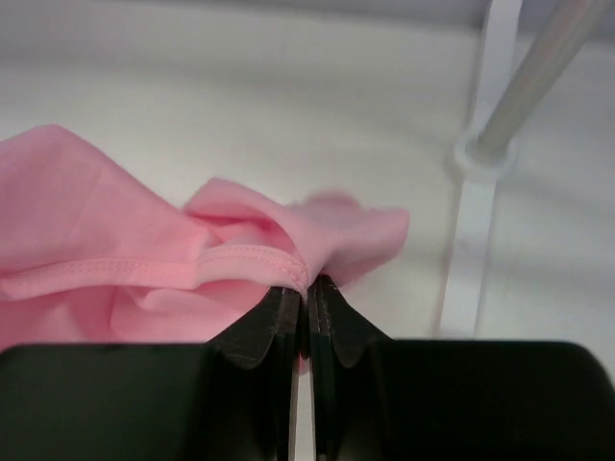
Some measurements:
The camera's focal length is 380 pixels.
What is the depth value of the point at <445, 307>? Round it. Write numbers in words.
thirty-one centimetres
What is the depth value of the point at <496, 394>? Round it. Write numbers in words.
three centimetres
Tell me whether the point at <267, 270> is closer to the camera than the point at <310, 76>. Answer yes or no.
yes
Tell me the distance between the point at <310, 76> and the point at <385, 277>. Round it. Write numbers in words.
twenty-two centimetres
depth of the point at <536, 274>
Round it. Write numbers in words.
thirty-three centimetres
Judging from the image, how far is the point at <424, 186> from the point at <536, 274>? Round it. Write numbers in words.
twelve centimetres
